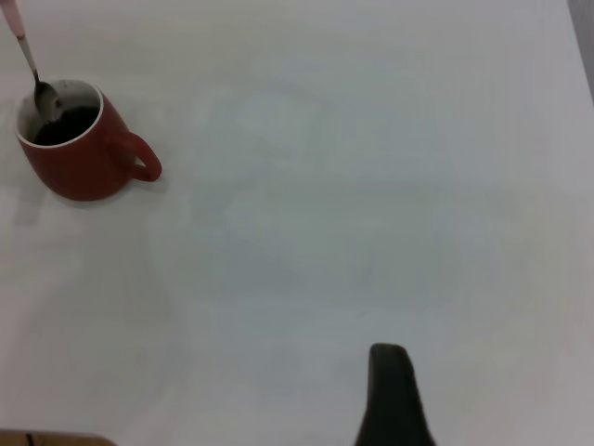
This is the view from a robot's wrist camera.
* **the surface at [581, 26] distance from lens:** 69.0 cm.
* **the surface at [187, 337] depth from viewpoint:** 50.1 cm.
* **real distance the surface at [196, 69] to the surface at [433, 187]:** 30.3 cm.
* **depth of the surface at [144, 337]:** 50.1 cm.
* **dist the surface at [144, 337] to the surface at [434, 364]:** 25.4 cm.
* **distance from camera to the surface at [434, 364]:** 48.6 cm.
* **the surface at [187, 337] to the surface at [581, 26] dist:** 59.1 cm.
